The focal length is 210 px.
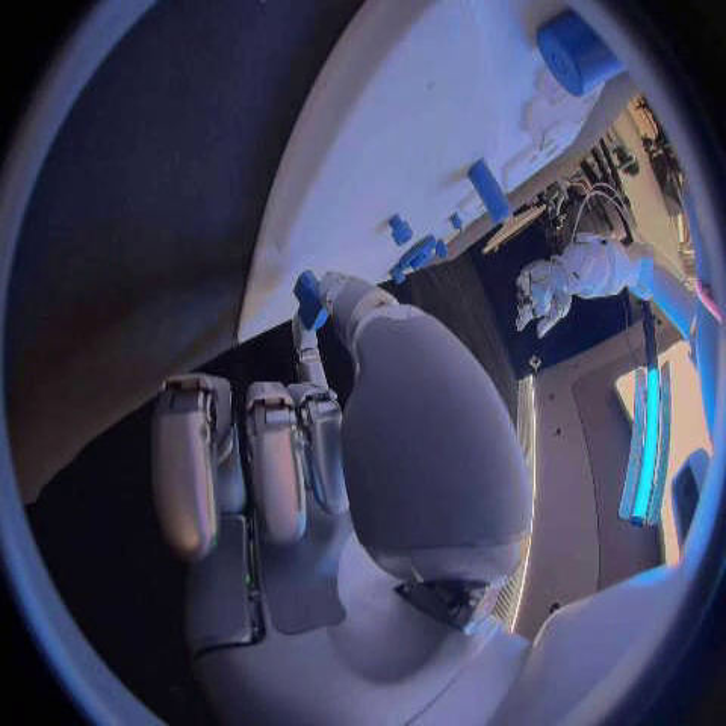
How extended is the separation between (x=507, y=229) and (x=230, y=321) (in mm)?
1755

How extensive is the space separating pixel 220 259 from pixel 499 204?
0.176 m

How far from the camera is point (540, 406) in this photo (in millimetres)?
1681

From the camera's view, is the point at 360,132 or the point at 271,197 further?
the point at 271,197

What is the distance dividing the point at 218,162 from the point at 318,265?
8.8cm

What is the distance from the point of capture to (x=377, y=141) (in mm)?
59

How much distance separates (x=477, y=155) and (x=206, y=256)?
0.551 feet

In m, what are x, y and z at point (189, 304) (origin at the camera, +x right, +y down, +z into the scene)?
(-0.100, -0.027, 0.097)

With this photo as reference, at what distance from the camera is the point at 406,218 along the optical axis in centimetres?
13.8

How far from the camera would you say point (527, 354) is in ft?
7.226

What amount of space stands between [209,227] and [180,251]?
0.016 m

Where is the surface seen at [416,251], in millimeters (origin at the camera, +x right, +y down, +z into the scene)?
(79, -117, 251)

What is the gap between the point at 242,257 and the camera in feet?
0.328

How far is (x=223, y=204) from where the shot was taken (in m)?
0.066

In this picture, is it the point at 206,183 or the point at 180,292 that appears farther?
the point at 180,292

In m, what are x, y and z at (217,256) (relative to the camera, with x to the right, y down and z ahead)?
(-0.072, -0.043, 0.085)

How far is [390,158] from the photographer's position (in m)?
0.071

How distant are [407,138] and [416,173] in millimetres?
29

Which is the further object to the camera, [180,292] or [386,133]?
[180,292]

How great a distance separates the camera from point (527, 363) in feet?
7.285

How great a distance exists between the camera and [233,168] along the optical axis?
5.6cm
